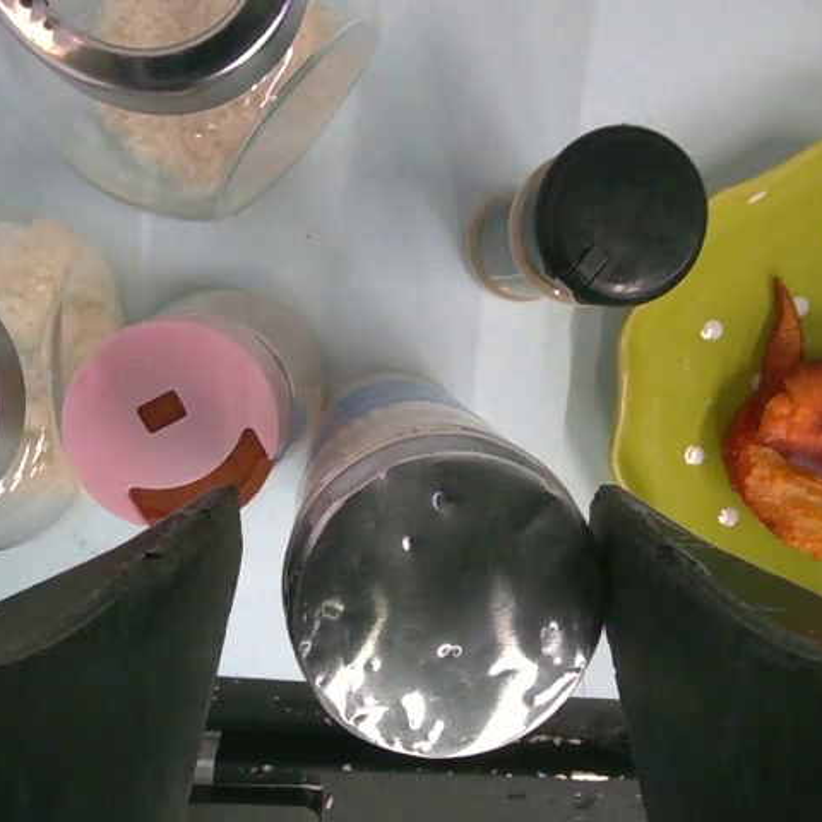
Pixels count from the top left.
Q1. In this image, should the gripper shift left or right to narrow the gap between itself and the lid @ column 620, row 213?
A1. right

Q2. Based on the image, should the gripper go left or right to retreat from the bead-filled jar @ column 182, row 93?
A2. right

